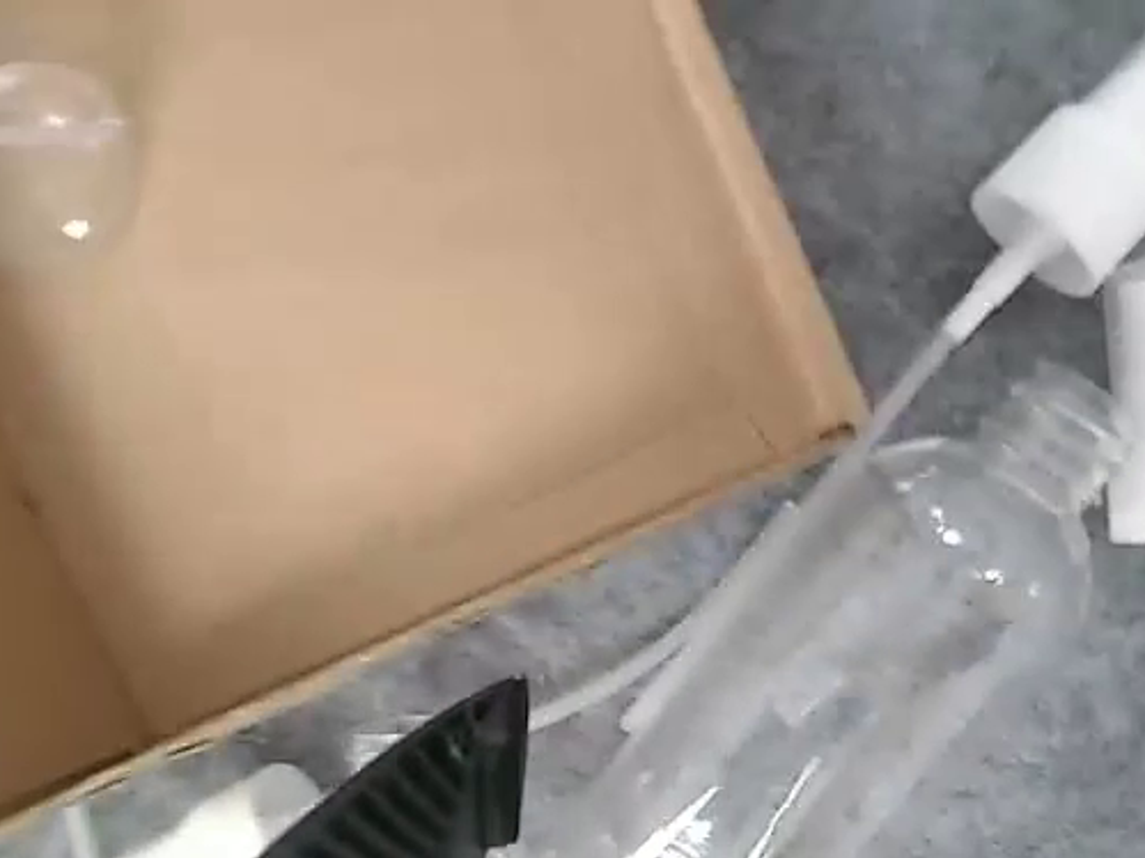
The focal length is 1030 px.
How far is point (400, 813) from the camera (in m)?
0.106
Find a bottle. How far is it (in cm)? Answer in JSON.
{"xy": [930, 579], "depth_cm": 17.6}
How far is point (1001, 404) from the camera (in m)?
0.171
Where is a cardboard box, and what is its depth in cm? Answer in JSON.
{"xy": [457, 308], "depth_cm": 19.2}
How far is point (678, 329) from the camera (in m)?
0.184
